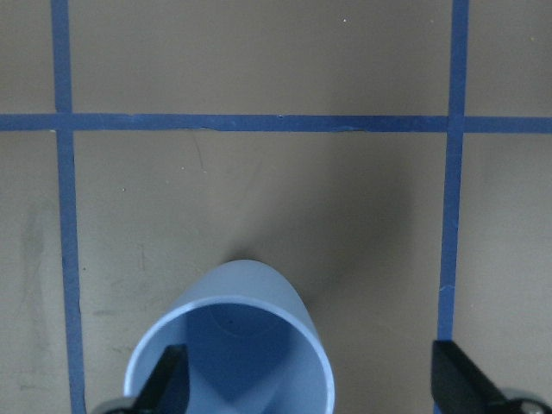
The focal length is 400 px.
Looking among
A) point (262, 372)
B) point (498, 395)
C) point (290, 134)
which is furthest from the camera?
point (290, 134)

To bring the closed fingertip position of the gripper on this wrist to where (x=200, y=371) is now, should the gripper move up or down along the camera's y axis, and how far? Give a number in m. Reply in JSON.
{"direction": "down", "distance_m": 0.028}

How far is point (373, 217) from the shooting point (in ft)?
0.811

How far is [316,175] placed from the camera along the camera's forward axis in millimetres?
243

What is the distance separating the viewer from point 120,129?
0.238 metres

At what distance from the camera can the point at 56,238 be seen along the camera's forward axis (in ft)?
0.804

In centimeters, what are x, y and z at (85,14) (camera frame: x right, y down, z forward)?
(-11.1, -11.1, 23.0)

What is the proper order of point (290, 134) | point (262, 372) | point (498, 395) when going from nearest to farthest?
point (498, 395) < point (262, 372) < point (290, 134)

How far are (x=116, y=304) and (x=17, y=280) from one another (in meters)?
0.062

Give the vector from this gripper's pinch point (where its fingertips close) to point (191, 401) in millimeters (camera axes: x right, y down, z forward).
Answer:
(-52, 34, 28)

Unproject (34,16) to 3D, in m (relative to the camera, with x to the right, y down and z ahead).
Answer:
(-0.140, -0.110, 0.230)

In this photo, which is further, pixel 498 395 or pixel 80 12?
pixel 80 12

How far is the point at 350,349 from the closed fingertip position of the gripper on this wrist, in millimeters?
108

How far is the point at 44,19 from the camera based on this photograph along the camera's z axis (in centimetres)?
23.0

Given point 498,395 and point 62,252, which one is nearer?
point 498,395

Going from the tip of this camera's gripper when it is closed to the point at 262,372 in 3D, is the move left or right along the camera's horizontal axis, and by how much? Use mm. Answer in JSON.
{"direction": "left", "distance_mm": 20}

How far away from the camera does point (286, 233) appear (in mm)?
247

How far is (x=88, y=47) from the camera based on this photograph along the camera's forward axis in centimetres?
23.2

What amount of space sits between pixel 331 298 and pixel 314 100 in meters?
0.123

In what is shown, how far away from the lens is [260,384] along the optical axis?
210 millimetres

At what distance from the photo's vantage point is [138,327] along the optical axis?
25.3 cm

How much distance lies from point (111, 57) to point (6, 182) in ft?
0.324

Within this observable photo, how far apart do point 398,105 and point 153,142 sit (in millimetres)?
148

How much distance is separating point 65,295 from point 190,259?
82 millimetres

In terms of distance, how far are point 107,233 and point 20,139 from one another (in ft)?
0.246

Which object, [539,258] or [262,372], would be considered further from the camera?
[539,258]

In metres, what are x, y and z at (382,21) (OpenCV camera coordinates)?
(0.061, -0.108, 0.233)
